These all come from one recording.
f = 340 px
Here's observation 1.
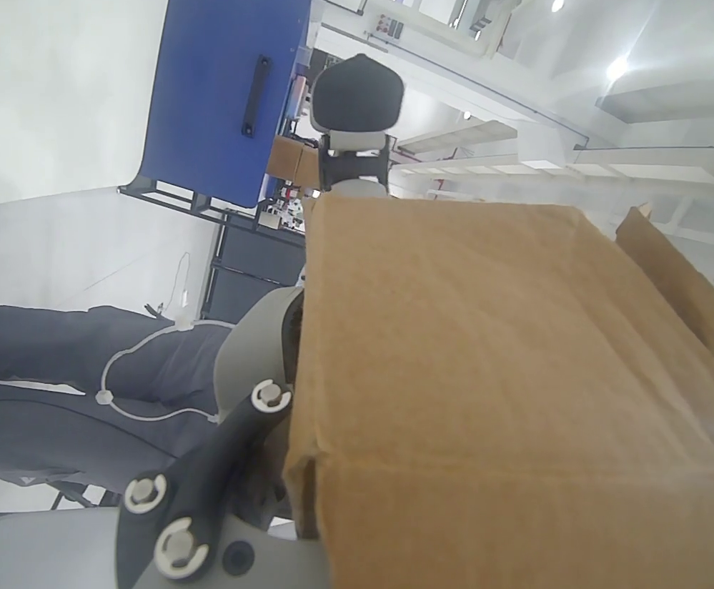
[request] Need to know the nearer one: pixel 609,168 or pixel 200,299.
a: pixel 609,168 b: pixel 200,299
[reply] b
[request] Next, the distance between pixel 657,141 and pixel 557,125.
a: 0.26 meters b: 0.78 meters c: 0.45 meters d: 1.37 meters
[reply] d
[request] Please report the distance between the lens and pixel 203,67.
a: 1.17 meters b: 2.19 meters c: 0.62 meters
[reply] c
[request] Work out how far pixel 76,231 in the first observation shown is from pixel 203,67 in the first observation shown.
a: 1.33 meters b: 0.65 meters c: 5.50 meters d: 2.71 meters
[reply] a
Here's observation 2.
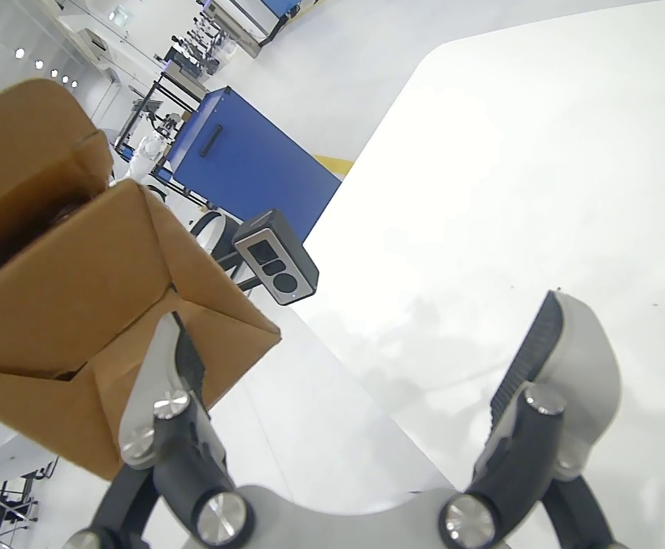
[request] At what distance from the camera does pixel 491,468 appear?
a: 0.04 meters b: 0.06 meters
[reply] b
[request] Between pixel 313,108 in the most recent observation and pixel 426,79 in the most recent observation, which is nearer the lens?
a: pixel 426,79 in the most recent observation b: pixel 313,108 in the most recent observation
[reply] a
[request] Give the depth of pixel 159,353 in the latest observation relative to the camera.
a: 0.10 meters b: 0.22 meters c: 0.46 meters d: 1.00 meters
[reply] a
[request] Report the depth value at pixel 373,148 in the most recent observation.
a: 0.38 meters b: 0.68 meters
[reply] b
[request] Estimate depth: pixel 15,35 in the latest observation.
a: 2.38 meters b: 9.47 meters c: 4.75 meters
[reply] c
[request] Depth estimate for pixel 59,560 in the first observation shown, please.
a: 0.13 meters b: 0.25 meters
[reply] b
